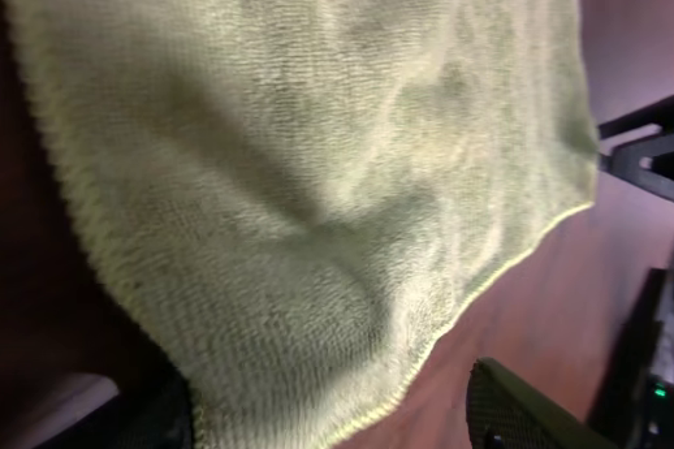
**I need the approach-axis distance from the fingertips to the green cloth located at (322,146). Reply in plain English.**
Looks like 1.5 in.

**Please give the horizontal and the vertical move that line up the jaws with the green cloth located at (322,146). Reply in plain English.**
Go 0.1 in left and 1.7 in up.

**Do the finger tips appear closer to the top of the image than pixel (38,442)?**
Yes.

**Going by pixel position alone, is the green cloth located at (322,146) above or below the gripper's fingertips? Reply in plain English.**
In the image, the green cloth located at (322,146) is above the gripper's fingertips.

